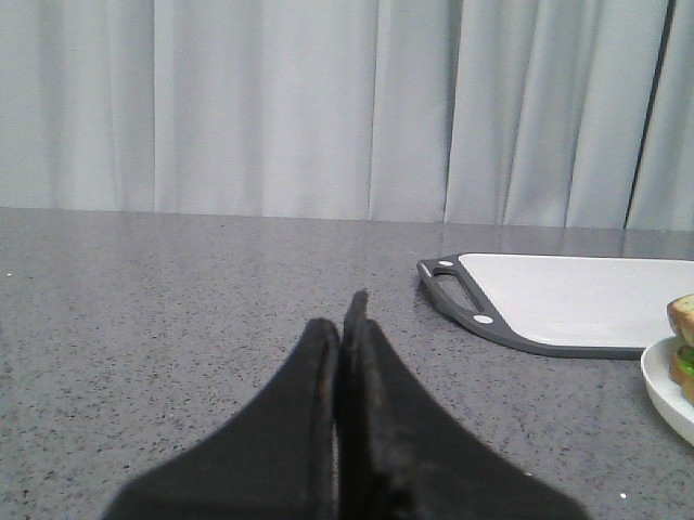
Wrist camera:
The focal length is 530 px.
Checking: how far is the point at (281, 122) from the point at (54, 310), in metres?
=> The distance is about 0.414 m.
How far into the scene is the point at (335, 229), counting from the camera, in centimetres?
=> Approximately 74.0 cm.
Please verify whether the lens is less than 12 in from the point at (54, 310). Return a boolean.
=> false
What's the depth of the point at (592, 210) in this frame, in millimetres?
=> It's roughly 808 mm from the lens.
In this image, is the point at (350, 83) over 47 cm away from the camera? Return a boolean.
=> true
